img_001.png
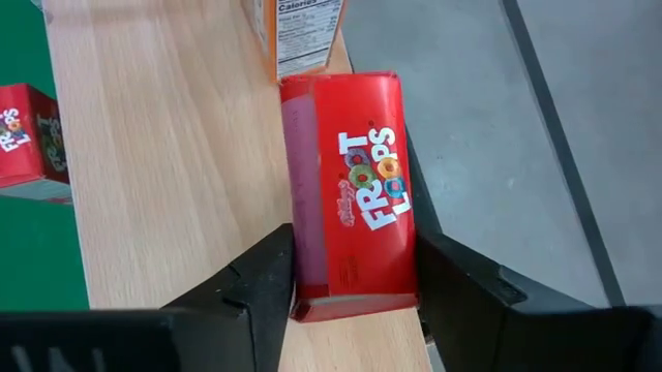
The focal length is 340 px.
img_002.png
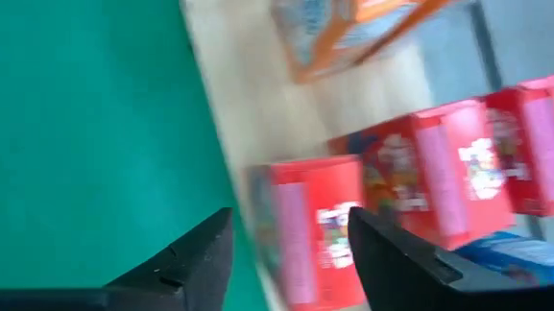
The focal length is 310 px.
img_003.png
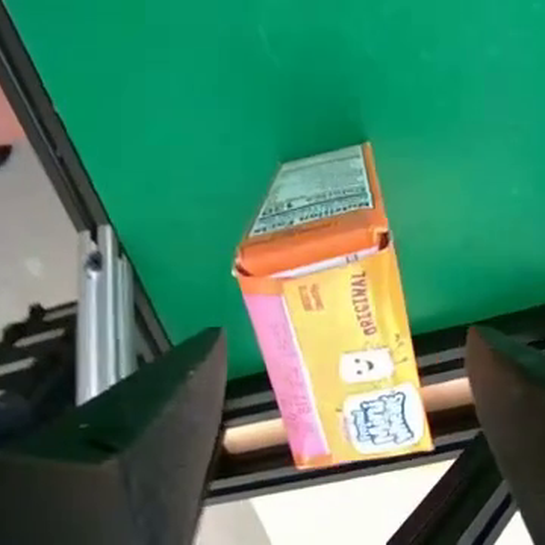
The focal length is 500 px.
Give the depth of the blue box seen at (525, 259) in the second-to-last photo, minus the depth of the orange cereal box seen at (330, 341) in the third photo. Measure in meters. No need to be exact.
0.06 meters
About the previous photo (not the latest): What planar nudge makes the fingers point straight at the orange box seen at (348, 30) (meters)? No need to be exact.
0.03 meters to the right, 0.07 meters up
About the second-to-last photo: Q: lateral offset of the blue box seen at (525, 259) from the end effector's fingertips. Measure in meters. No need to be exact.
0.14 meters to the right
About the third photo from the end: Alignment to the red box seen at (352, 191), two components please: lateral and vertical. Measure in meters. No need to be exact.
0.00 meters to the left, 0.02 meters up
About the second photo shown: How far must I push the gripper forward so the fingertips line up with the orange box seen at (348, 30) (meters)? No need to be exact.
0.08 meters
